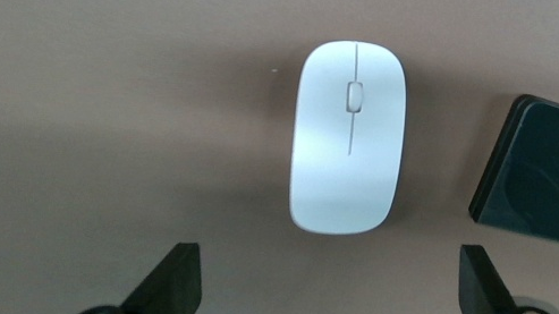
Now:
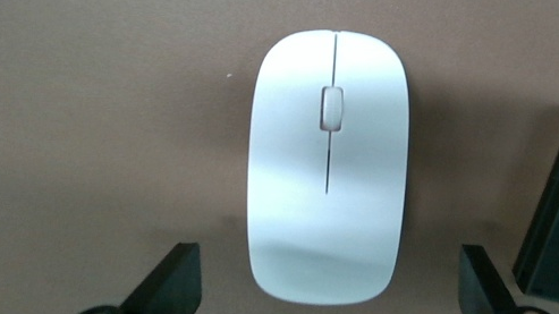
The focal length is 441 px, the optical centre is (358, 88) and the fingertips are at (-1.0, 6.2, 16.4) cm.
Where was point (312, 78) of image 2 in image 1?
[340, 75]
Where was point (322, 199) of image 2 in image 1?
[345, 160]
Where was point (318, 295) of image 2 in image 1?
[335, 227]
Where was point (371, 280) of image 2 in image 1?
[374, 216]
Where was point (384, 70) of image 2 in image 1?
[391, 72]
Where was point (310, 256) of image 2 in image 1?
[334, 200]
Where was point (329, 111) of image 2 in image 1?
[353, 99]
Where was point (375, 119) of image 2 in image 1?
[384, 105]
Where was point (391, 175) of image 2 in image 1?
[393, 143]
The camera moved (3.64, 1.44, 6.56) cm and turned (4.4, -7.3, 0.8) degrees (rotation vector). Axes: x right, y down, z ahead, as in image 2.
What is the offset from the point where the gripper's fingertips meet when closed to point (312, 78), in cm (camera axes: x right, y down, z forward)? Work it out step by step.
In image 1: (340, 75)
Lens distortion: small
Without the rotation = (340, 75) rotated by (-4.4, 7.3, -0.8) degrees = (396, 109)
Disparity in x = 396 - 312 = 84 px
Pixels from centre = 396 - 358 = 38 px
Depth = (focal length * move right - pixels from centre * move ahead) / disparity = (441 * 3.64 - 38 * 6.56) / 84 = (1605.24 - 249.28) / 84 = 1355.96 / 84 = 16.1 cm
Right of the camera = (x - centre x) * depth / focal length = (312 - 358) * 16.1 / 441 = -1.7 cm
Down from the camera = (y - centre y) * depth / focal length = (78 - 88) * 16.1 / 441 = -0.4 cm
Offset = (right, down, depth) - fingertips = (-1.7, -0.4, 16.1) - (-1.0, 6.2, 16.4) = (-0.7, -6.6, -0.3) cm
If I closed now, would that point be between the fingertips? no
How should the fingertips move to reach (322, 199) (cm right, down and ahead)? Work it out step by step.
In image 1: (345, 160)
Lens distortion: small
Without the rotation = (345, 160) rotated by (-4.4, 7.3, -0.8) degrees = (403, 196)
Disparity in x = 403 - 322 = 81 px
Pixels from centre = 403 - 358 = 45 px
Depth = (focal length * move right - pixels from centre * move ahead) / disparity = (441 * 3.64 - 45 * 6.56) / 81 = (1605.24 - 295.2) / 81 = 1310.04 / 81 = 16.2 cm
Right of the camera = (x - centre x) * depth / focal length = (322 - 358) * 16.2 / 441 = -1.3 cm
Down from the camera = (y - centre y) * depth / focal length = (199 - 88) * 16.2 / 441 = 4.1 cm
Offset = (right, down, depth) - fingertips = (-1.3, 4.1, 16.2) - (-1.0, 6.2, 16.4) = (-0.3, -2.1, -0.2) cm
If I closed now, would that point be between the fingertips? no
